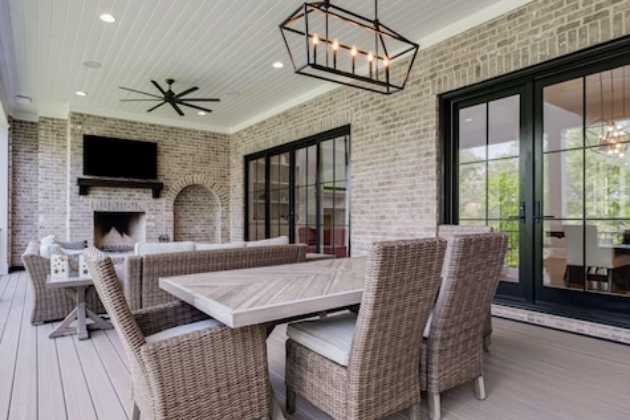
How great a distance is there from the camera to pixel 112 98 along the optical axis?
21.8 ft

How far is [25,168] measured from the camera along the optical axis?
737 centimetres

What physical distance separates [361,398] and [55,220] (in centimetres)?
765

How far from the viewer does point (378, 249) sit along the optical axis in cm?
148

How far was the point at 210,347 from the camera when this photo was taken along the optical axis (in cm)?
155

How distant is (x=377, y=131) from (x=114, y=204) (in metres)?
5.36

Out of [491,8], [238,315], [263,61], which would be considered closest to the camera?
[238,315]

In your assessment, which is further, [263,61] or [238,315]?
[263,61]

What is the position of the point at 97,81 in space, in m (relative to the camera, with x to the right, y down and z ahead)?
(-3.37, -1.98, 5.79)

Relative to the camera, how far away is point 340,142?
606cm

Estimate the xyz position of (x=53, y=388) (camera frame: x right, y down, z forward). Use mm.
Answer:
(-1584, 1085, 2183)

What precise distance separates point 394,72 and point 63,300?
15.2 feet

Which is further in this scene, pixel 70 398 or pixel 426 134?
pixel 426 134

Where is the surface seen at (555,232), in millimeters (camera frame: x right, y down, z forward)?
(2203, 217, 3744)

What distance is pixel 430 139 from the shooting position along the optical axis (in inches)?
178

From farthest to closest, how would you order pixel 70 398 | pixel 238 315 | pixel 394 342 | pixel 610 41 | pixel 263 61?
pixel 263 61, pixel 610 41, pixel 70 398, pixel 394 342, pixel 238 315

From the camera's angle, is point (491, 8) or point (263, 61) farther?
point (263, 61)

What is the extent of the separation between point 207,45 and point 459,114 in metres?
3.06

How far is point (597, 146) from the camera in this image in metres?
3.53

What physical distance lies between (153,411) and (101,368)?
4.51 ft

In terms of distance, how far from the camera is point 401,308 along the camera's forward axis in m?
1.62

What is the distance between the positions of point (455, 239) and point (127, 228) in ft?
24.9

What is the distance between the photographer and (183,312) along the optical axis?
80.3 inches
